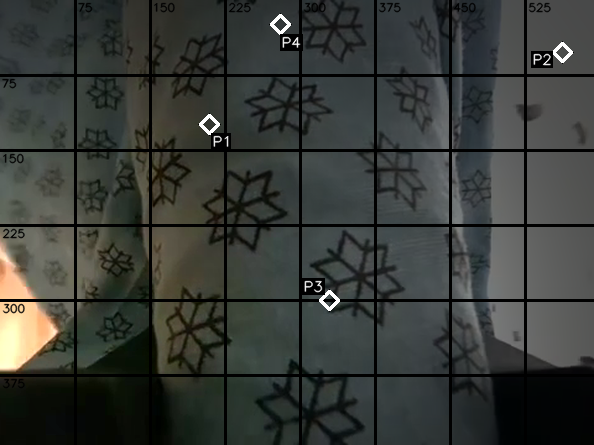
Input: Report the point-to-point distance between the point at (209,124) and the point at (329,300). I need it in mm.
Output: 34
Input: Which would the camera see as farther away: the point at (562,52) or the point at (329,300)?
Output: point at (562,52)
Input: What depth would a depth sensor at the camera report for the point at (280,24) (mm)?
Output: 67
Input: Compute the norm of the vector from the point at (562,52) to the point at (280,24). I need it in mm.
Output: 2119
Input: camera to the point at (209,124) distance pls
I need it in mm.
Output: 65
